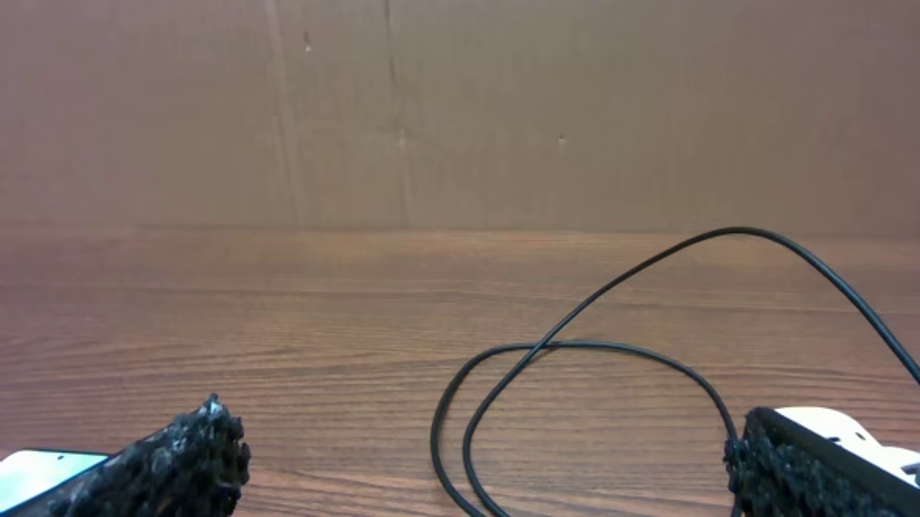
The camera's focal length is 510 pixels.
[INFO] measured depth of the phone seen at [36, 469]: 313 mm
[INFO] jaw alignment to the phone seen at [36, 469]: 286 mm to the left, then 185 mm down
